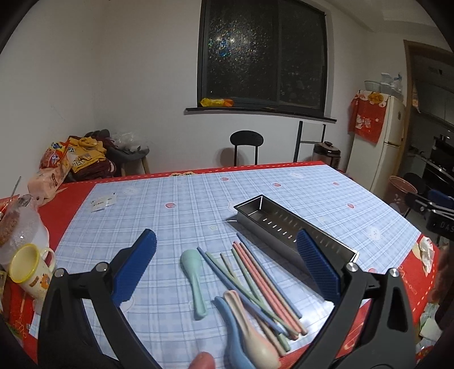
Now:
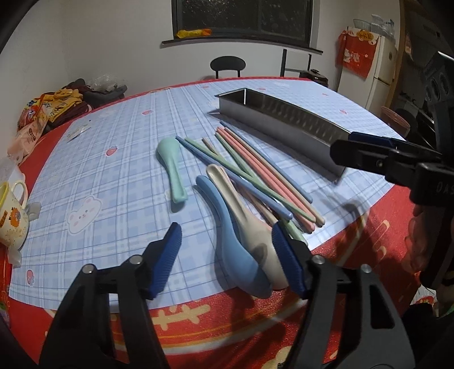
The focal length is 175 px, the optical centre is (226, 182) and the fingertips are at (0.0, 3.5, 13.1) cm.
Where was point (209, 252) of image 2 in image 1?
[220, 350]
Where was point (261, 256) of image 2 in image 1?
[256, 357]
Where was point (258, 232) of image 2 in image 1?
[256, 343]
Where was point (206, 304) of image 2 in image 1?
out of view
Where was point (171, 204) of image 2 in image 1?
[194, 314]
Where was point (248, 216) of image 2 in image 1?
[251, 331]
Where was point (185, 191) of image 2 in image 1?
[205, 306]
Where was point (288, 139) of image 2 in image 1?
[292, 258]
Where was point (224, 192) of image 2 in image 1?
[235, 311]
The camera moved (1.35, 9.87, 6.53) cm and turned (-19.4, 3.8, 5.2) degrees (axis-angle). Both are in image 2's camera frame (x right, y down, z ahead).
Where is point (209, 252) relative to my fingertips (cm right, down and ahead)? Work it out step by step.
Same point in image 1: (220, 350)
Lens distortion: too large to triangulate
Depth ~ 15.5 cm
Right of the camera ~ -1.7 cm
Down from the camera ~ 6.6 cm
From the fingertips = (right, down, depth) - fingertips = (-1.7, 6.6, 15.5) - (0.0, 3.5, 13.1) = (-1.7, 3.1, 2.4) cm
Is that point where the fingertips would close? no
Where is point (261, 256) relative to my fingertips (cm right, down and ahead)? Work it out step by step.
Same point in image 1: (256, 357)
Lens distortion: too large to triangulate
Depth ~ 13.0 cm
Right of the camera ~ 2.8 cm
Down from the camera ~ 6.0 cm
From the fingertips = (right, down, depth) - fingertips = (2.8, 6.0, 13.0) - (0.0, 3.5, 13.1) = (2.8, 2.5, -0.1) cm
Is that point where the fingertips would close? no
